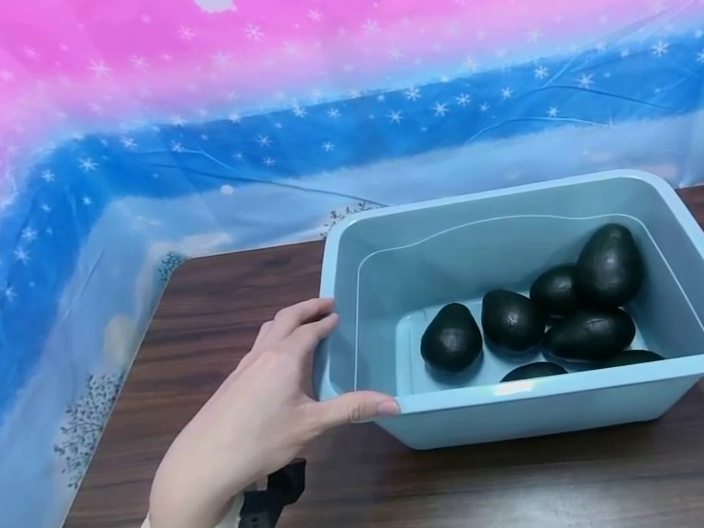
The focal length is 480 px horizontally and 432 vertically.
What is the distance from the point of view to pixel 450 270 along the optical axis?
1.883 feet

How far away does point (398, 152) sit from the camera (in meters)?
0.614

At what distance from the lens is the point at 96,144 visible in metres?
0.657

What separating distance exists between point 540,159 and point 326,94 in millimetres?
285

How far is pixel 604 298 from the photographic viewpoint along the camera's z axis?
1.415 ft

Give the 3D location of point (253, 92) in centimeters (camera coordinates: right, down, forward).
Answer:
(-10.6, -21.2, 56.0)

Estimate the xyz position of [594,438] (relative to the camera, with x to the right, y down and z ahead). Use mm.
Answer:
(234, 189, 434)

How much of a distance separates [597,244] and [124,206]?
24.20 inches

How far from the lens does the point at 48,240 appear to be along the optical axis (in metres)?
0.597

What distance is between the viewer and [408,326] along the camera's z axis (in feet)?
1.865

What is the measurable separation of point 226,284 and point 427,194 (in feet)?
1.061

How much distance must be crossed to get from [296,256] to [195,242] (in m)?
0.146

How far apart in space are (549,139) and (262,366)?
1.576 feet

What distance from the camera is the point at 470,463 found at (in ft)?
1.491

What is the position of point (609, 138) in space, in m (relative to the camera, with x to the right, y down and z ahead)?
(0.329, -0.181, 0.569)

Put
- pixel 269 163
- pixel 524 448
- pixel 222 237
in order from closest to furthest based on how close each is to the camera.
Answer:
pixel 524 448
pixel 269 163
pixel 222 237

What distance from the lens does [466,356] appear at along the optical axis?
0.477m

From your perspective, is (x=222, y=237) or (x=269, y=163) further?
(x=222, y=237)

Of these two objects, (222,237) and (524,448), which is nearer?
(524,448)

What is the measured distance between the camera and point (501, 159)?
60.8 cm

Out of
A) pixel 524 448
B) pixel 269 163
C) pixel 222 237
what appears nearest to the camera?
pixel 524 448

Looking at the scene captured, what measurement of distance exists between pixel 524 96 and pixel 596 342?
32.9 centimetres
